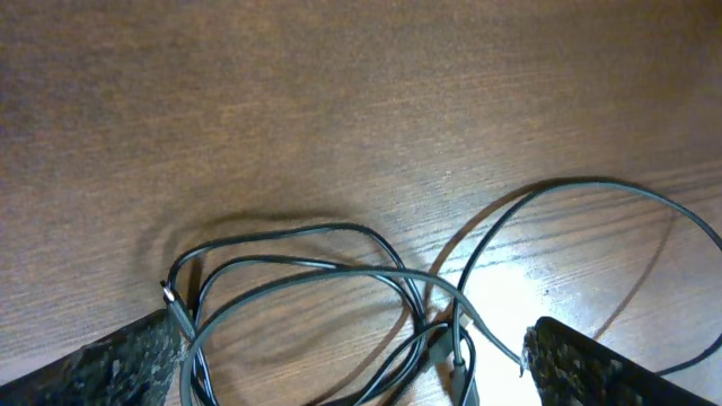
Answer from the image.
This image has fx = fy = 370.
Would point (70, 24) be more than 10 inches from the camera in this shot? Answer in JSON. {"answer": false}
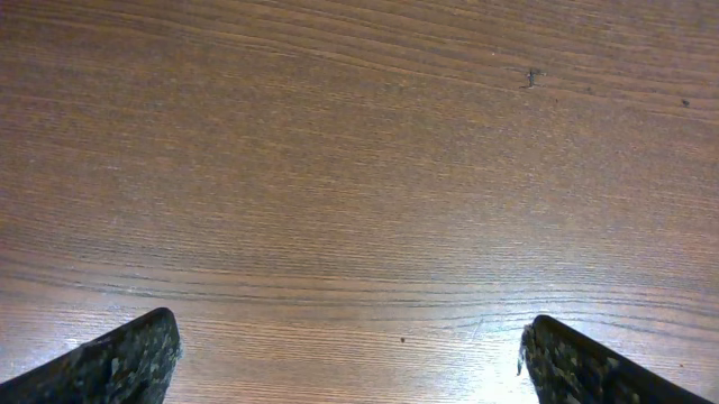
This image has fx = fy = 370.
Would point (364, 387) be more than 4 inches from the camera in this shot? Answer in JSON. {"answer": true}
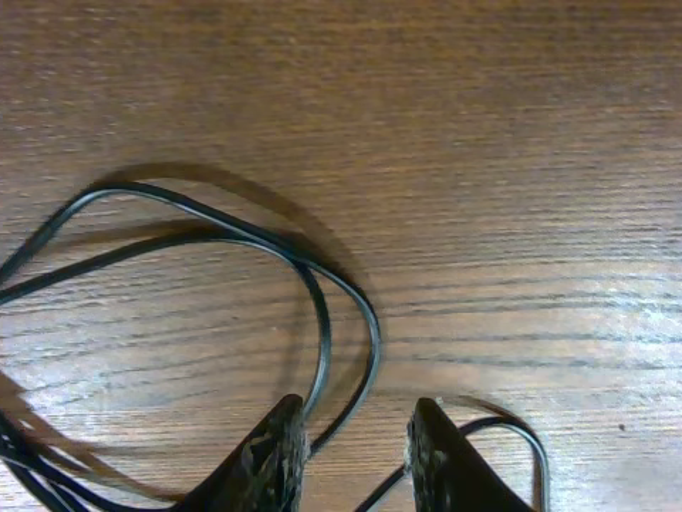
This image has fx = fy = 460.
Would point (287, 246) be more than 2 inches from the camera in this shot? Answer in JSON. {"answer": true}
